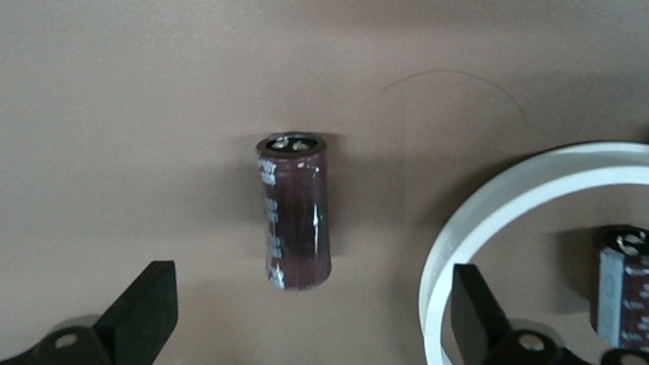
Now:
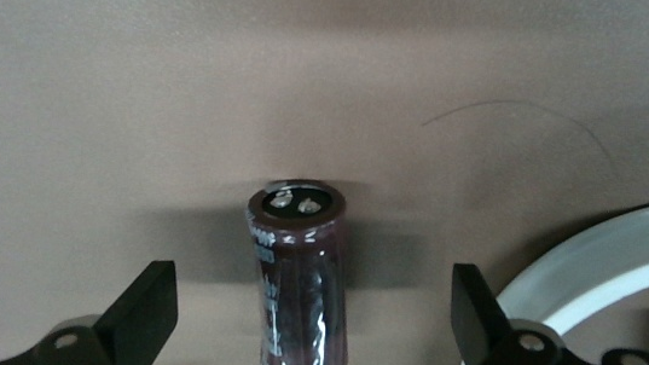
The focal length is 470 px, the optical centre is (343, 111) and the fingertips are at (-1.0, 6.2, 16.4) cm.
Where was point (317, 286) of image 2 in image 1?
[306, 202]
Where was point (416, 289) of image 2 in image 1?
[383, 216]
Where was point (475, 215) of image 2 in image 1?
[426, 158]
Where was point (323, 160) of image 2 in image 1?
[311, 117]
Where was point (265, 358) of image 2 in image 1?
[269, 263]
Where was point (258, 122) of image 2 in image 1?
[262, 89]
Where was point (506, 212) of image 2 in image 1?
[449, 155]
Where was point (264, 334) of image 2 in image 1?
[268, 245]
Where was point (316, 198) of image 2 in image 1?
[305, 142]
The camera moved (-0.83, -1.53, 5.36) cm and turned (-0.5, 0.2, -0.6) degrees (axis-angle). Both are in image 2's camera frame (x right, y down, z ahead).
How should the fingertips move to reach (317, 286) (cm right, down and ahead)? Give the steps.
Match in image 1: (306, 202)
Lens distortion: small
Without the rotation = (306, 202) rotated by (0.5, -0.2, 0.6) degrees = (303, 197)
Disparity in y = 197 - 286 = -89 px
Pixels from centre = 197 - 111 = 86 px
Depth = (focal length * move down - pixels from centre * move ahead) / disparity = (470 * (-1.53) - 86 * 5.36) / (-89) = (-719.1 - 460.96) / (-89) = -1180.06 / (-89) = 13.3 cm
Right of the camera = (x - centre x) * depth / focal length = (317 - 343) * 13.3 / 470 = -0.7 cm
Down from the camera = (y - centre y) * depth / focal length = (286 - 111) * 13.3 / 470 = 5.0 cm
Offset = (right, down, depth) - fingertips = (-0.7, 5.0, 13.3) - (-1.0, 6.2, 16.4) = (0.3, -1.2, -3.1) cm
Is that point where the fingertips would close? maybe
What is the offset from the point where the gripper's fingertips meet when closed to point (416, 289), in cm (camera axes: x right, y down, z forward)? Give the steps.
Match in image 1: (383, 216)
Lens distortion: small
Without the rotation = (383, 216) rotated by (0.5, -0.2, 0.6) degrees = (380, 212)
Disparity in y = 212 - 289 = -77 px
Pixels from centre = 212 - 111 = 101 px
Depth = (focal length * move down - pixels from centre * move ahead) / disparity = (470 * (-1.53) - 101 * 5.36) / (-77) = (-719.1 - 541.36) / (-77) = -1260.46 / (-77) = 16.4 cm
Right of the camera = (x - centre x) * depth / focal length = (416 - 343) * 16.4 / 470 = 2.5 cm
Down from the camera = (y - centre y) * depth / focal length = (289 - 111) * 16.4 / 470 = 6.2 cm
Offset = (right, down, depth) - fingertips = (2.5, 6.2, 16.4) - (-1.0, 6.2, 16.4) = (3.5, 0.0, 0.0) cm
Is that point where the fingertips would close? maybe
